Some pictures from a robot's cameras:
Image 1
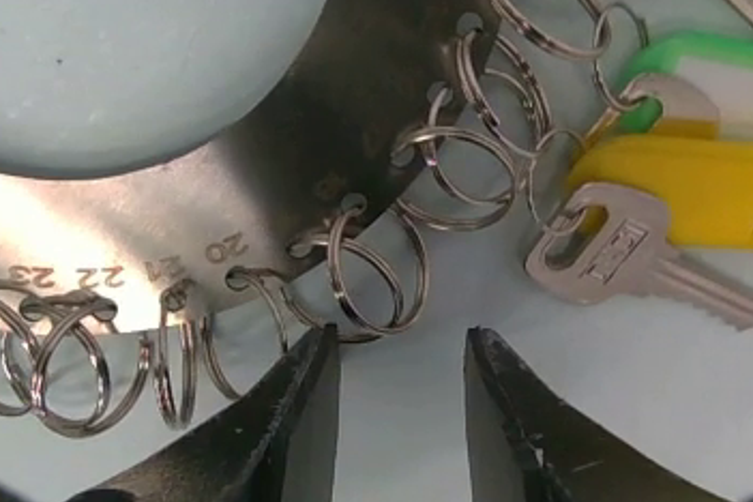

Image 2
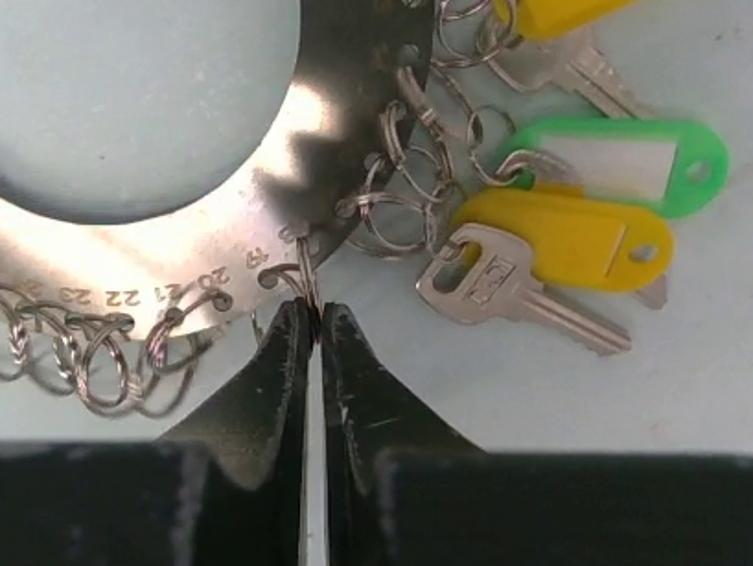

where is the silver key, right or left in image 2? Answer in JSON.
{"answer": "right"}
